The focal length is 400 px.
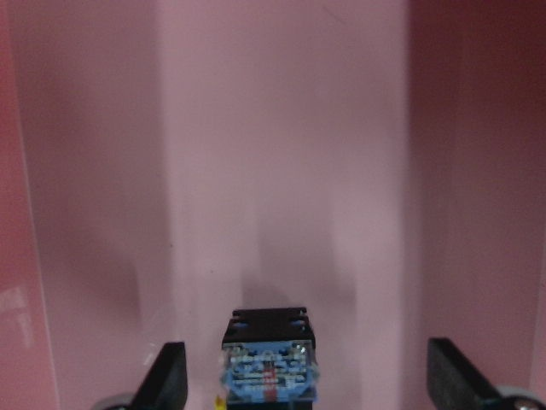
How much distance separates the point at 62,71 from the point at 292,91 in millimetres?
91

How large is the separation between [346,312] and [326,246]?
0.102 feet

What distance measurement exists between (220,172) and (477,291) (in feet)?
0.397

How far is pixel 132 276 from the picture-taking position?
17.0 centimetres

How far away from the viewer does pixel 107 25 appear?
0.153 m

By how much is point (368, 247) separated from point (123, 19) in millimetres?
134

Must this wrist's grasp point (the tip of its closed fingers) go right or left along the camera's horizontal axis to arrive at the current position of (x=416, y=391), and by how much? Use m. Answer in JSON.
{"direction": "right", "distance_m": 0.052}

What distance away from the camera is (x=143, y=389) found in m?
0.113

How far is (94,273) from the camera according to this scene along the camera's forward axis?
0.170m

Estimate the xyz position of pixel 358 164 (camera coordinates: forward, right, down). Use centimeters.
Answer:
(16.1, 3.5, -1.7)

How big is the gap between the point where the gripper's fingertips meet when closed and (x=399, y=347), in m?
0.046

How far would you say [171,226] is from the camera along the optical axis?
16.6 centimetres

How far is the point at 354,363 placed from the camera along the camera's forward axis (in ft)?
0.578

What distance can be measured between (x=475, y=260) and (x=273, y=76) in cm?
11.4

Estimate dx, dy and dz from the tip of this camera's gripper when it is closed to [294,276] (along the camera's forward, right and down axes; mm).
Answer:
(9, -3, -28)

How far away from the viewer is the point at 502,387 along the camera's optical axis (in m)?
0.178

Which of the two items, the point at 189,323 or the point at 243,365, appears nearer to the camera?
the point at 243,365

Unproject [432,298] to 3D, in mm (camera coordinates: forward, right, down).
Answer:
(171, 68, 40)

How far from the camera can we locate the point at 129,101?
158mm

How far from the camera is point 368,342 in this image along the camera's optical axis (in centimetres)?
17.5

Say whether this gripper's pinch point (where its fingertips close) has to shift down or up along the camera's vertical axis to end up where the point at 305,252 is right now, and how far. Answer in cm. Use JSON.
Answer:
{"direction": "up", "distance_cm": 3.8}

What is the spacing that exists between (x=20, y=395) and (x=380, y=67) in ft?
0.698

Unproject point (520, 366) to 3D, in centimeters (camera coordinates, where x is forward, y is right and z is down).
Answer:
(17.6, 11.1, 7.2)

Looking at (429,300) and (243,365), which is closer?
(243,365)
